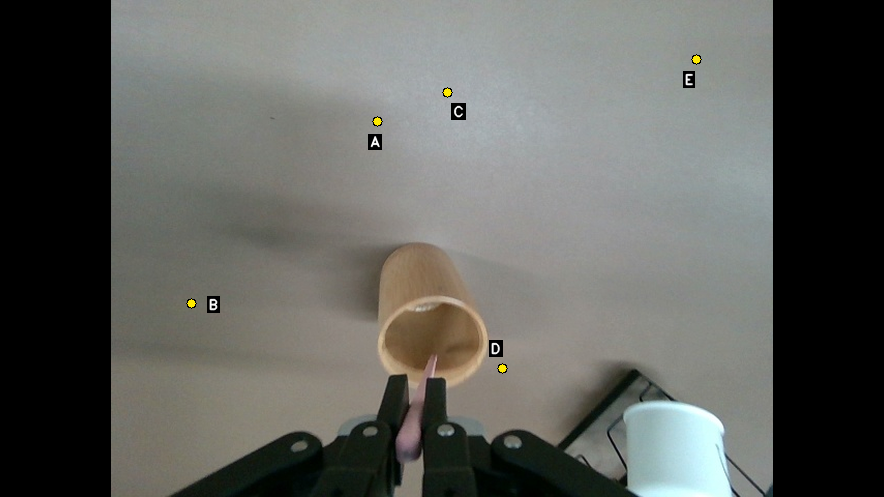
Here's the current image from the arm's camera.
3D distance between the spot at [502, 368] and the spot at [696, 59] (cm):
37
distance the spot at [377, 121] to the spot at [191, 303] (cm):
25
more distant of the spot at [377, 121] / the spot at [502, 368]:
spot at [502, 368]
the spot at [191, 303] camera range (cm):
38
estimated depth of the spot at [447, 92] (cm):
35
